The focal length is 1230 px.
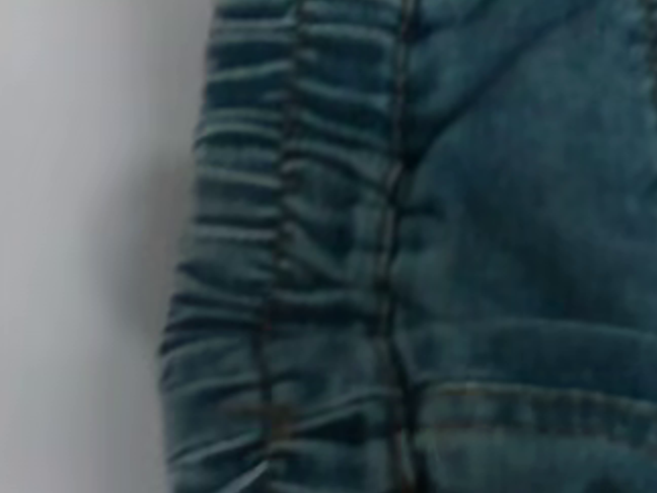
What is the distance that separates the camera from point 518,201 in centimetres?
28.5

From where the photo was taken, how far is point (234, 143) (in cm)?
28.5

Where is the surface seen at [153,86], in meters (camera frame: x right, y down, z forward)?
(-0.042, -0.038, 0.295)

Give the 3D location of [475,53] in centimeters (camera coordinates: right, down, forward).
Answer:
(3.4, -4.5, 29.6)

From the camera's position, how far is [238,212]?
0.280 metres

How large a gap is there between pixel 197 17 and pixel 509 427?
0.408 feet

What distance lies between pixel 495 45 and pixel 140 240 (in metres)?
0.095

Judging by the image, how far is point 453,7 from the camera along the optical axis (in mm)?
298

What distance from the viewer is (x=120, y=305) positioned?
0.275m

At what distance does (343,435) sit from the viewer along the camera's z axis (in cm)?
26.1

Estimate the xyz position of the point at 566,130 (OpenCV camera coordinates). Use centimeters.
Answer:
(5.5, -2.6, 29.1)

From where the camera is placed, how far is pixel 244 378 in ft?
0.873

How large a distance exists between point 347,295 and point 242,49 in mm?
63

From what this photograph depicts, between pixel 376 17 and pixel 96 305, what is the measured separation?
94mm

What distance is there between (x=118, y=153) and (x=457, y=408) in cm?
9.8

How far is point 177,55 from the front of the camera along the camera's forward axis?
0.298 meters

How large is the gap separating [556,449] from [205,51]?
4.89 inches

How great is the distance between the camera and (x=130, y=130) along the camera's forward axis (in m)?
0.290
